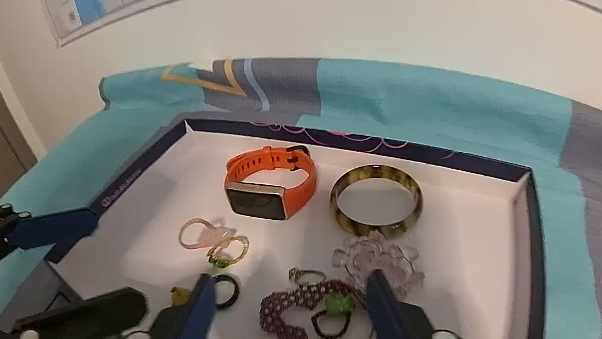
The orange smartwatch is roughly 6.2 cm across.
